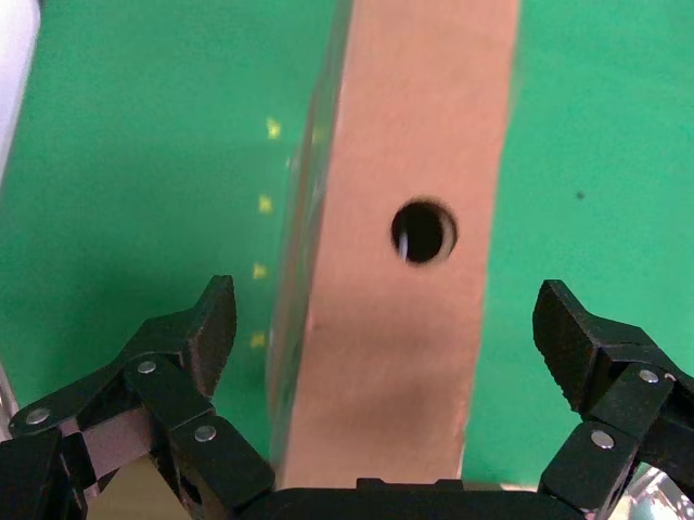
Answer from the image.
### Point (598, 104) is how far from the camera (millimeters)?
Close to 407 mm.

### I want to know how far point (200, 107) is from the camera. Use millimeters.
Roughly 359 mm.

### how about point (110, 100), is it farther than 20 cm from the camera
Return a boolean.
True

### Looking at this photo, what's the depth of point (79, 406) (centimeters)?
That's 9.2 cm.

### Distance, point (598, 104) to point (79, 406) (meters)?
My estimate is 0.447 m.

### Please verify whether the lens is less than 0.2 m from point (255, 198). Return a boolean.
False

